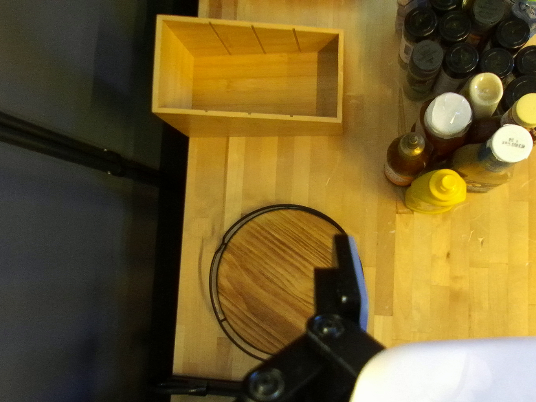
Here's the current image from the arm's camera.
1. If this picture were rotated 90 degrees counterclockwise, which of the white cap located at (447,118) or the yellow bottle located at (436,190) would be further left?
The white cap
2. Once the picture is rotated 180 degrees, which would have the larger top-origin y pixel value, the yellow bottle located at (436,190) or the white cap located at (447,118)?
The white cap
